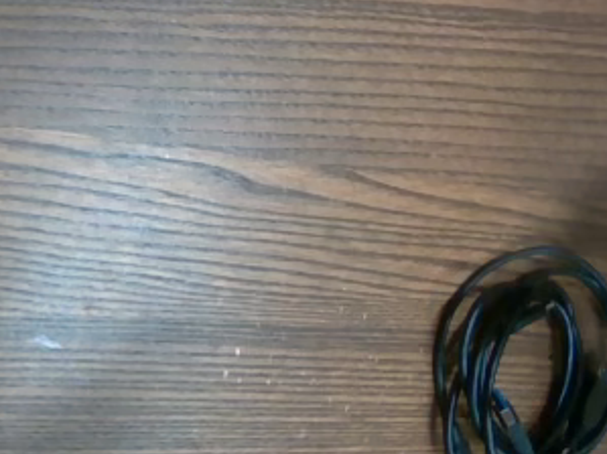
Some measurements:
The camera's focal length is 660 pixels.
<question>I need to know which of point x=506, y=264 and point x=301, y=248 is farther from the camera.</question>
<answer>point x=506, y=264</answer>
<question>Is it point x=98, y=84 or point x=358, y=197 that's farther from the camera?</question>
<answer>point x=358, y=197</answer>
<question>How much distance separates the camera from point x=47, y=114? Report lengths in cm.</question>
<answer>approx. 25.2 cm</answer>
